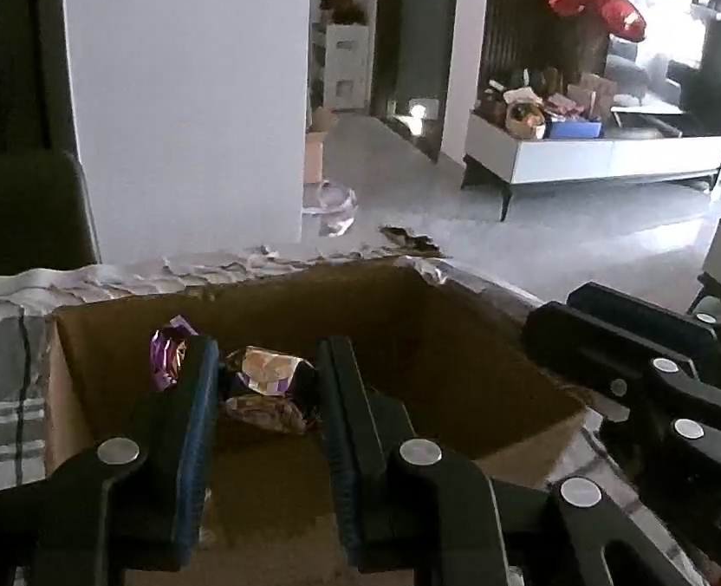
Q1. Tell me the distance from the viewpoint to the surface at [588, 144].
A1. 230 cm.

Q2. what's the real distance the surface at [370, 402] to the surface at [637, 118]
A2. 320 cm.

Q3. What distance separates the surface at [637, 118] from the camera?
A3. 268 cm.

